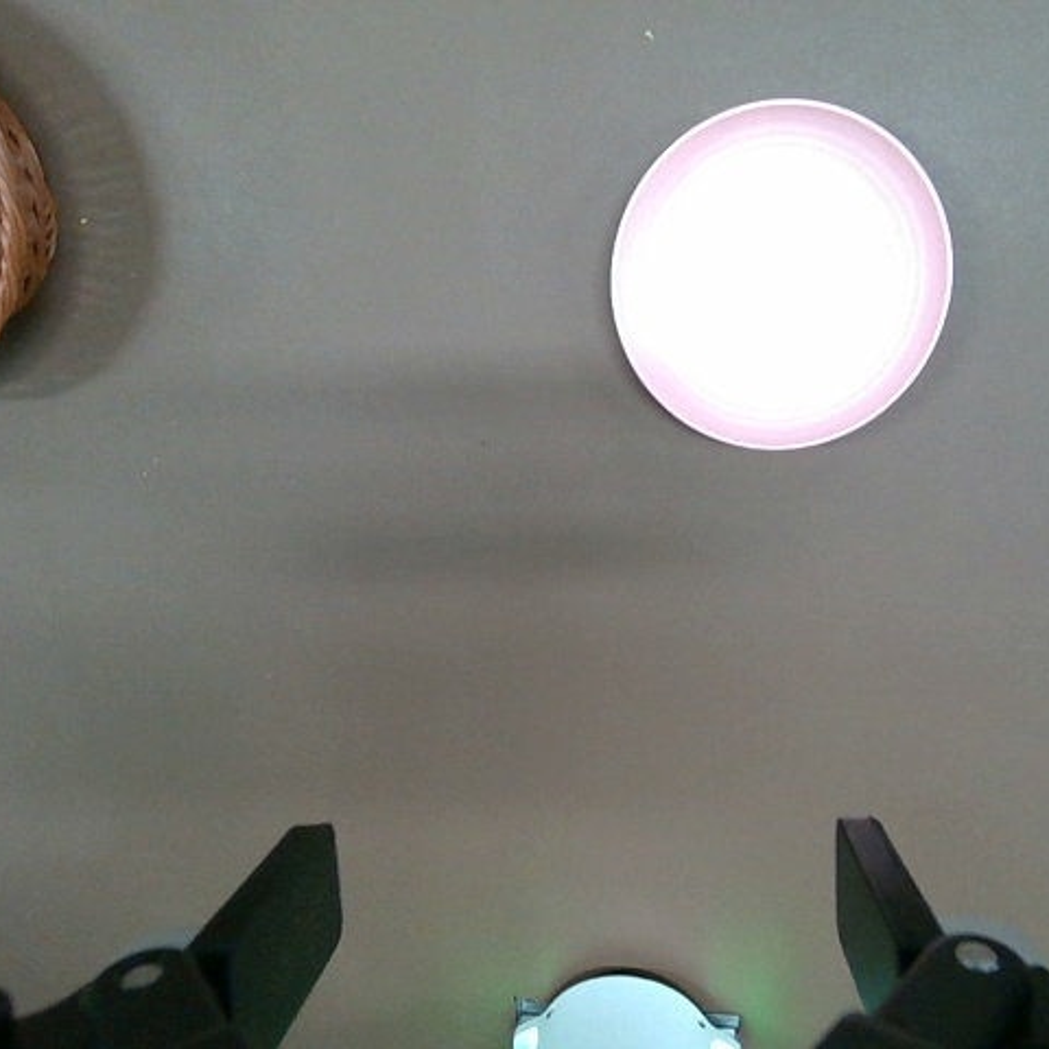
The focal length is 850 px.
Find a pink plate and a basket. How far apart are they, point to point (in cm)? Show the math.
Pink plate: pixel (781, 274), depth ≈ 50.3 cm
Basket: pixel (5, 208), depth ≈ 46.6 cm
Gap in the image plane ≈ 43.8 cm
Depth gap = 50.3 - 46.6 = 3.7 cm
Distance = sqrt(gap in the image plane^2 + depth gap^2) = sqrt(43.8^2 + 3.7^2) = 44.0 cm
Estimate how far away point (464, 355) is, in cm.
54.0
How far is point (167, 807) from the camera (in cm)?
66.5
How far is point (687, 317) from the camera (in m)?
0.513
